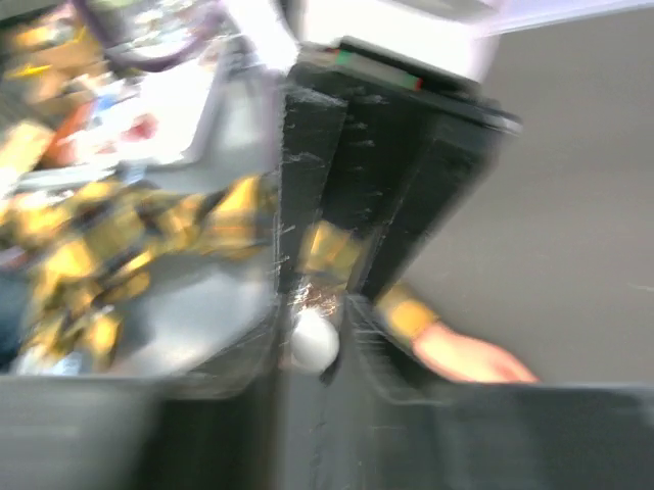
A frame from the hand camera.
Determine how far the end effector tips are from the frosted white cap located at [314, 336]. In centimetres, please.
1.8 centimetres.
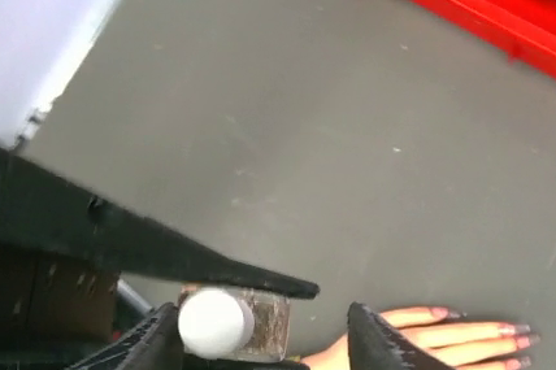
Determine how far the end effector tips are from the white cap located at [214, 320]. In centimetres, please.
3.2 centimetres.
